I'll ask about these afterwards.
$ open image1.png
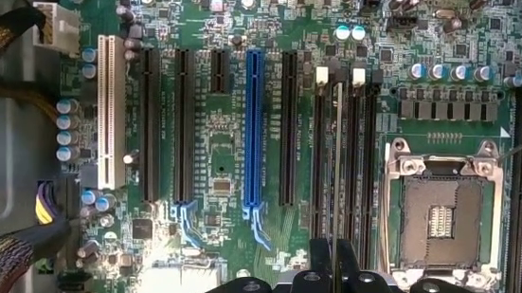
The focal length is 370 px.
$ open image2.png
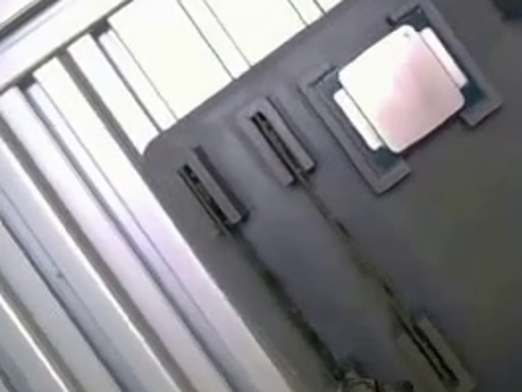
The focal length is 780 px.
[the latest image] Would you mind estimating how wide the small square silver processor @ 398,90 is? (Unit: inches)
2 inches

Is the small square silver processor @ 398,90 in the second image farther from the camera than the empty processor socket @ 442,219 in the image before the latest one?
Yes

